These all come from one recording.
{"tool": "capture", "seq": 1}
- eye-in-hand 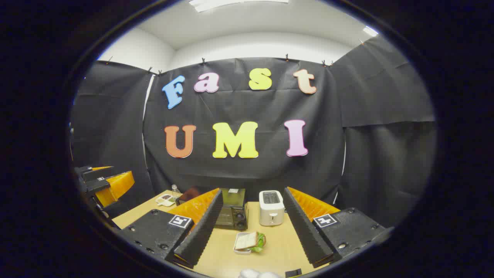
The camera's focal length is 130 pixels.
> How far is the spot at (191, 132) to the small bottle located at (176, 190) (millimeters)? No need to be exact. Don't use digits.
five hundred sixty-three millimetres
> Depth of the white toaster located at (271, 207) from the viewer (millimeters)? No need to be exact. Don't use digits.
four hundred ninety-six millimetres
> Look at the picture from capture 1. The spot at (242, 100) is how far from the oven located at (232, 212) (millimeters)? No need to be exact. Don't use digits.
eight hundred eighty-four millimetres
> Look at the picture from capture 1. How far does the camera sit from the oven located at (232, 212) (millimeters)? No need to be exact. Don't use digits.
four hundred sixty-five millimetres
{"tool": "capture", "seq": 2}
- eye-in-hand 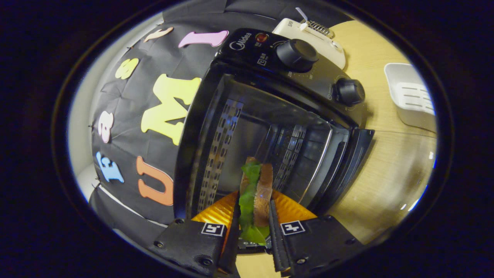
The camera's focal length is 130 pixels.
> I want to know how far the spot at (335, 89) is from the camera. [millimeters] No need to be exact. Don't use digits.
eighty-eight millimetres
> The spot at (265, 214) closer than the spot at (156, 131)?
yes
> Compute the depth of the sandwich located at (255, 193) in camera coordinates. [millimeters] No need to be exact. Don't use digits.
one hundred ten millimetres
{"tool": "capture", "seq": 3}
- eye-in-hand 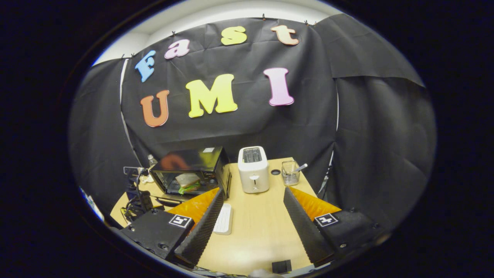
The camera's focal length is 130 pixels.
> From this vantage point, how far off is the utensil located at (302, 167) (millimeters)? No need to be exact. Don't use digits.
four hundred eighty-eight millimetres
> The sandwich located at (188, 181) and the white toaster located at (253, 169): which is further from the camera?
the sandwich
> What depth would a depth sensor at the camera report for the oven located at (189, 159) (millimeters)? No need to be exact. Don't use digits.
five hundred twelve millimetres
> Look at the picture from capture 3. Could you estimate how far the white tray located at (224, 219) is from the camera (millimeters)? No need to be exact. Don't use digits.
three hundred fifty-six millimetres
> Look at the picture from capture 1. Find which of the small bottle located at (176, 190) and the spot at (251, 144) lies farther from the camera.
the spot at (251, 144)
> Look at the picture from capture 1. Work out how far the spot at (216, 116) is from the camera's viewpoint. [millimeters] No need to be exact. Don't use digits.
nine hundred seventy-five millimetres
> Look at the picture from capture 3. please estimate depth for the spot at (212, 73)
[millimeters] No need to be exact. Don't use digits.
seven hundred twenty-seven millimetres
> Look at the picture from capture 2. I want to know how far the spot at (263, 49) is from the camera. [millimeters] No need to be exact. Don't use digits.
seventy-one millimetres
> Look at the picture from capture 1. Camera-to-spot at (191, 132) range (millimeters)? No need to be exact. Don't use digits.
nine hundred seventy millimetres
